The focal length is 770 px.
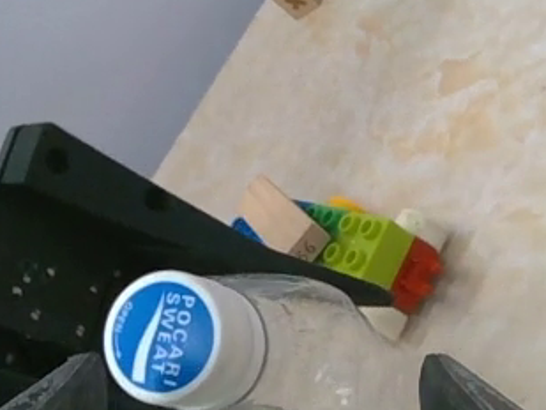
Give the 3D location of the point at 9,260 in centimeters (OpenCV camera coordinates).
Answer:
(-7.9, 1.7, 23.0)

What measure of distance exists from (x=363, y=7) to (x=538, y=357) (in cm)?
34.4

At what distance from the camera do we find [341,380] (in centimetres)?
20.9

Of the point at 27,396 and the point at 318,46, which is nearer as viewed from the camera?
the point at 27,396

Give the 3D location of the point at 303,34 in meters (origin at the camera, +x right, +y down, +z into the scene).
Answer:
(0.025, -0.138, 0.636)

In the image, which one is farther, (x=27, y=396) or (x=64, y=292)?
(x=64, y=292)

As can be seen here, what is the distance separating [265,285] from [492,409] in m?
0.118

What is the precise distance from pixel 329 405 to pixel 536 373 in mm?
139

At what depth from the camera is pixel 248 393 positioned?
17.9cm

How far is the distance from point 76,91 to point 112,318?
23.75 inches

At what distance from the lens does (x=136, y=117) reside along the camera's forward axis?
77.0cm

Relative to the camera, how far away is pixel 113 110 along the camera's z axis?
2.489ft

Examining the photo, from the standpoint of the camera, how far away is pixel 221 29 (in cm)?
78.6

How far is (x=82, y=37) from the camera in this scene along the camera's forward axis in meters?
0.729

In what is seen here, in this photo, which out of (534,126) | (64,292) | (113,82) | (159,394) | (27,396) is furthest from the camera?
(113,82)

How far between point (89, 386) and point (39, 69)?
2.095 feet

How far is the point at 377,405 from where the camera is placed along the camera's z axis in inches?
8.82

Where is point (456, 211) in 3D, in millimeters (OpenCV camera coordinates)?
(95, 4, 393)

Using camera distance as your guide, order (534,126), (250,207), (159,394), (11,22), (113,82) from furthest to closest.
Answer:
(113,82) → (11,22) → (250,207) → (534,126) → (159,394)

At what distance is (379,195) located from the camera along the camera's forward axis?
450mm

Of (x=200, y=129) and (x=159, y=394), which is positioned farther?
(x=200, y=129)

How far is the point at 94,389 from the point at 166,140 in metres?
0.670

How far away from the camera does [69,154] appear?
0.754 ft
